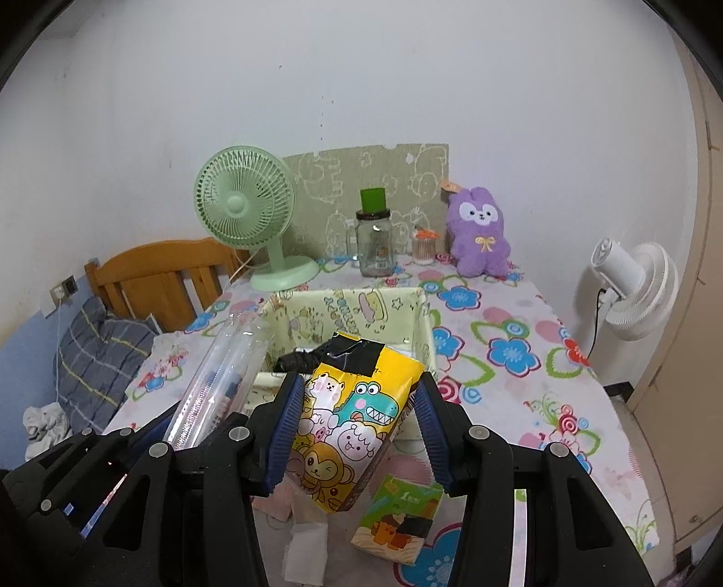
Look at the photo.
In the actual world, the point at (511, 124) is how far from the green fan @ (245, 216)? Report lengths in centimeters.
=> Around 64.5 cm.
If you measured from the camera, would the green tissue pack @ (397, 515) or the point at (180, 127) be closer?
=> The green tissue pack @ (397, 515).
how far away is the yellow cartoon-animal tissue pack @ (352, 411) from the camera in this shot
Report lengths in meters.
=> Around 0.105 m.
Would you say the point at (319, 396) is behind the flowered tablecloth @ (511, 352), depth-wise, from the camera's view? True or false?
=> False.
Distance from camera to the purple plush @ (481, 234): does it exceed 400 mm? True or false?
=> True.
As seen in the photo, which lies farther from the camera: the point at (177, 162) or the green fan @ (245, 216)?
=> The point at (177, 162).
